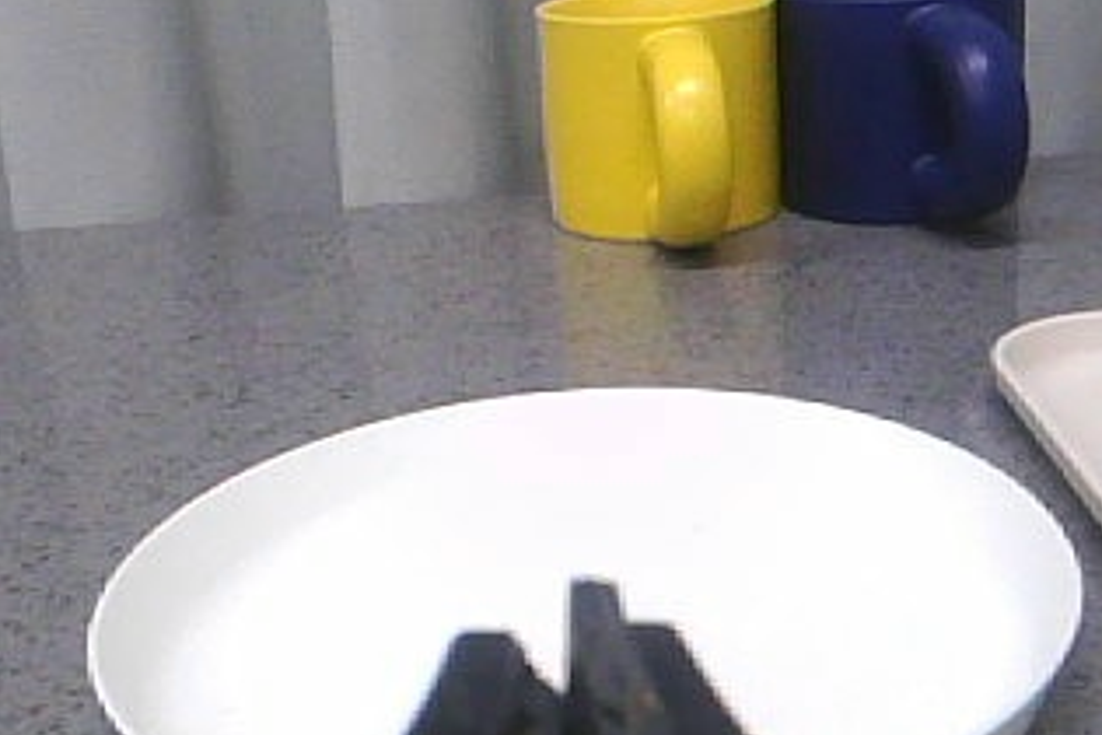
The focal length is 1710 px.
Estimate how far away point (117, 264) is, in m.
0.65
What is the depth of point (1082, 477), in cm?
36.6
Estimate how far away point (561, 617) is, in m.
0.35
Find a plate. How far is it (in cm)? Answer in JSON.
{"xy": [876, 600], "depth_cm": 34.3}
